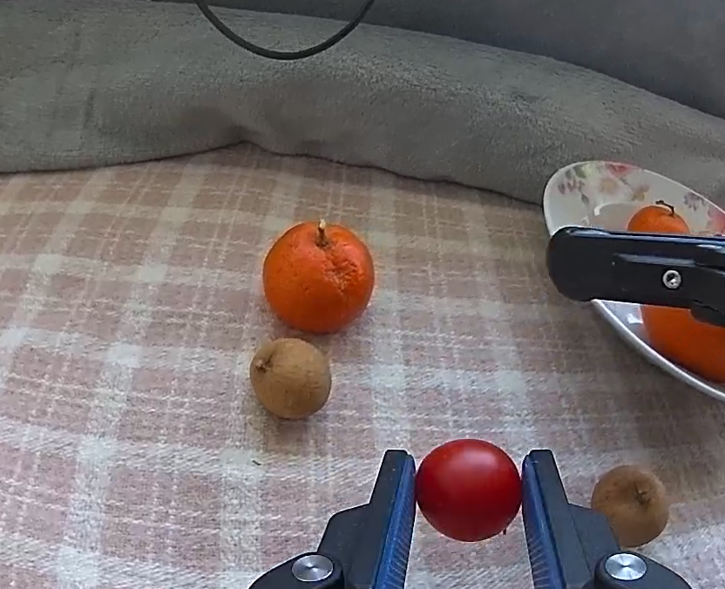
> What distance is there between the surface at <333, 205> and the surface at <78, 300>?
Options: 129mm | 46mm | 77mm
129mm
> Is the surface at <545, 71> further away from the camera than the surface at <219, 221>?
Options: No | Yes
Yes
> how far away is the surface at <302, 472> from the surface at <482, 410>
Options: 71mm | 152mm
71mm
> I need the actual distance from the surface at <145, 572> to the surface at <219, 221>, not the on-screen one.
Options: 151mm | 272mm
151mm
